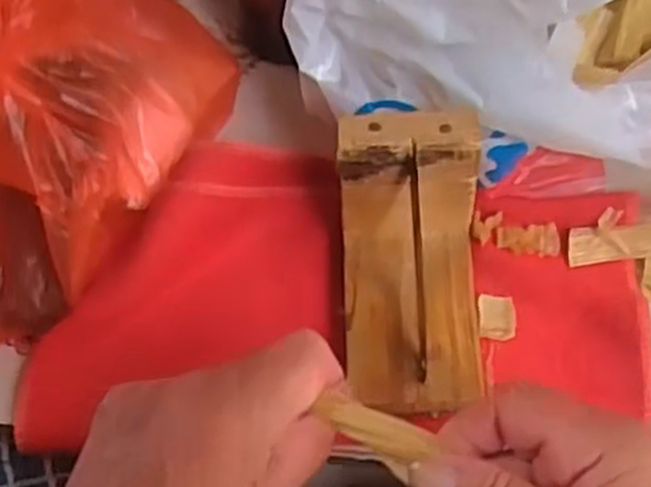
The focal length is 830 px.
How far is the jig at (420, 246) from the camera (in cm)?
35.3
